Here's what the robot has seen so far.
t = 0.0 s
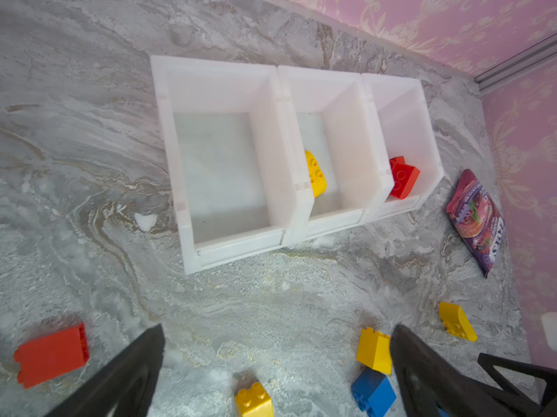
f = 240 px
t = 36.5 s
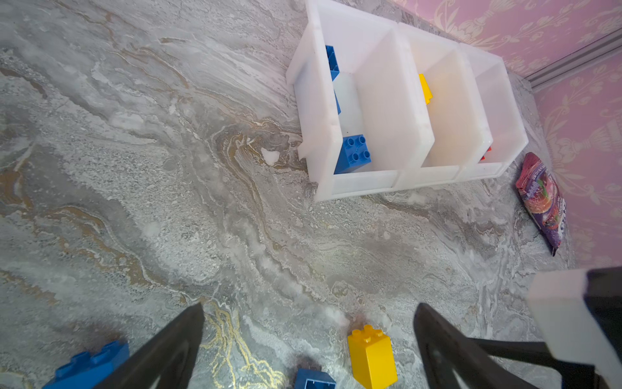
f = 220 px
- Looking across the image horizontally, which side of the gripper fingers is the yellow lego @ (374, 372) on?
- Right.
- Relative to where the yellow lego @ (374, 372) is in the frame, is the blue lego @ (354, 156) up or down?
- Up.
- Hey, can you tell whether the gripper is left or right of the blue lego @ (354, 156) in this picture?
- Left.
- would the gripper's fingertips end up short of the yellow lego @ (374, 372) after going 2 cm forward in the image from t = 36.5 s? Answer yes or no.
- Yes.
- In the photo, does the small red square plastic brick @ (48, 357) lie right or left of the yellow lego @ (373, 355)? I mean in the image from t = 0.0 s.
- Left.
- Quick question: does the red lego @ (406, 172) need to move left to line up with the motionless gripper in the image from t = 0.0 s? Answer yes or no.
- Yes.
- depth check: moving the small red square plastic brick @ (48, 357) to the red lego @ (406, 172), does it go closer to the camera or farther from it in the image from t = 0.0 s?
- Farther.
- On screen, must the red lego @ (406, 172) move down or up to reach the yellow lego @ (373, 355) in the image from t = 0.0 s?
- Down.
